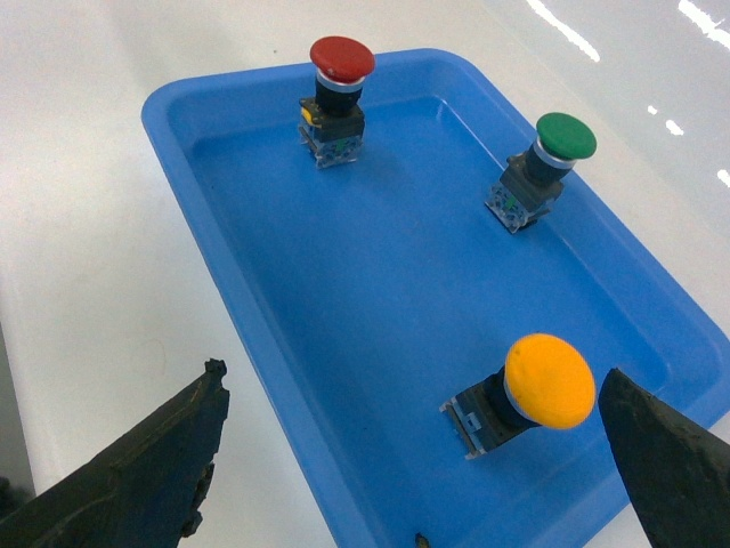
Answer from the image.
From the lens, the yellow button at pixel 536,388 is about 17.1 centimetres away.
Relative to the camera, point 62,82 sits at a depth of 30.5 centimetres.
Measured from the camera, point 673,258 is 35.2 centimetres away.
The range offset of point 503,59 beyond point 354,441 is 24.3 centimetres.
